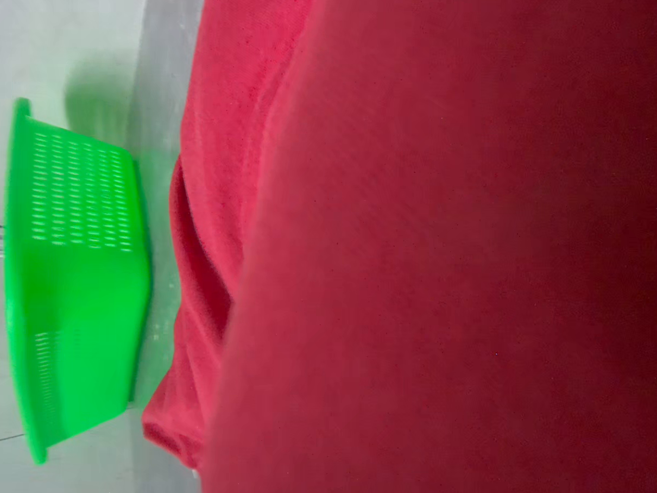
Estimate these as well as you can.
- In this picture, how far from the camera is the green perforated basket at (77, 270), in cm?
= 30.3
